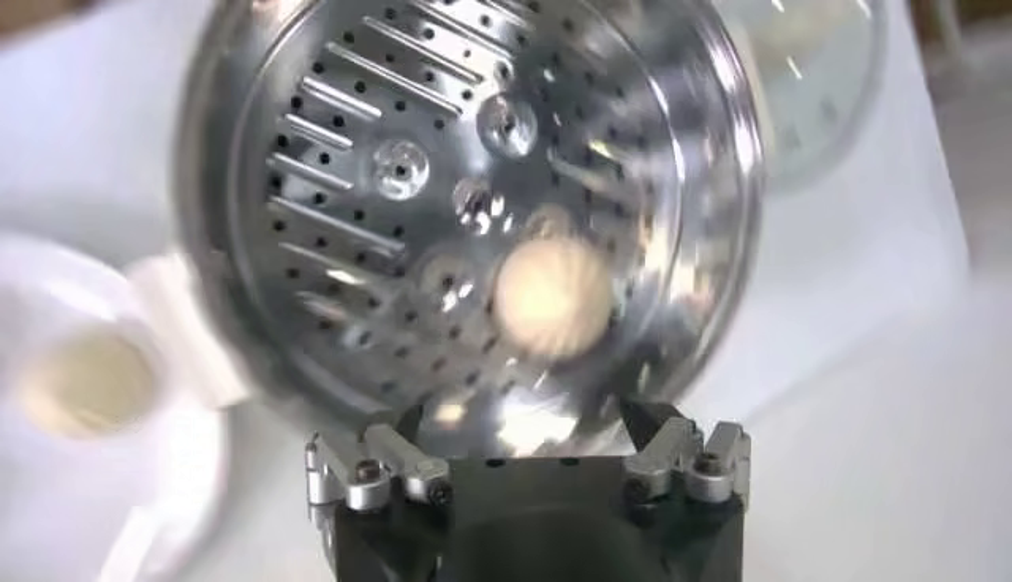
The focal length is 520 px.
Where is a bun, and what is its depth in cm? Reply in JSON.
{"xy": [554, 298], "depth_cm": 28.9}
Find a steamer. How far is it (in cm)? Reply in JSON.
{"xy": [364, 190], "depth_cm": 30.7}
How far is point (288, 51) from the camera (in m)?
0.285
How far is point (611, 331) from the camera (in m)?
0.321
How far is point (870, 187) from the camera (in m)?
0.582
